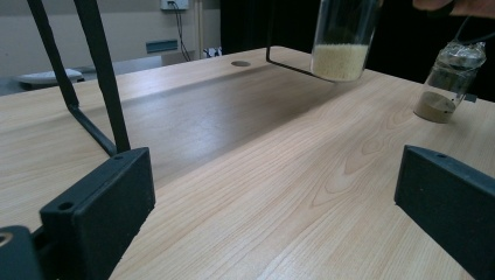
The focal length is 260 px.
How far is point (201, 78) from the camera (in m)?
0.64
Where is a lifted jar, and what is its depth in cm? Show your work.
Location: (340, 44)
Opposite edges: (315, 33), (371, 43)
Apparent size = sqrt((371 - 315)**2 + (43 - 33)**2) = 57 px
True size ~ 7.2 cm
Depth = focal length * true size / apparent size = 260 * 7.2 / 57 = 32.8 cm
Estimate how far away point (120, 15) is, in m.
1.46
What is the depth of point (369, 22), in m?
0.32
